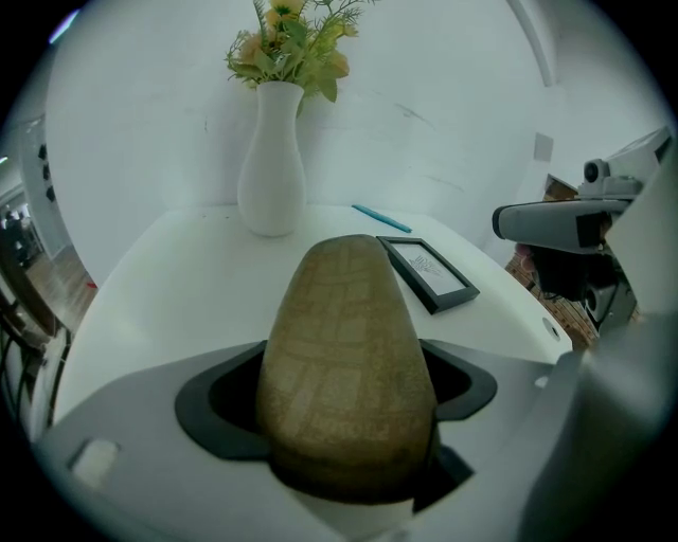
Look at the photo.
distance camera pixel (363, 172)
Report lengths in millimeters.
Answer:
Approximately 354 mm.
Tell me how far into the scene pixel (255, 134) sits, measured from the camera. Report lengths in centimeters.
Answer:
About 14.1 cm.
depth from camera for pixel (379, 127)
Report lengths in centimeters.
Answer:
It's roughly 29.4 cm from the lens.
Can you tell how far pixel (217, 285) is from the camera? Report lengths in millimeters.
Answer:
Roughly 136 mm.
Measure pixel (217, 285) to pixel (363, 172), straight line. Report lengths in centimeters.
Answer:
Looks like 38.1 cm.
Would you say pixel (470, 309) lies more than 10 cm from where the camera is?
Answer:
yes
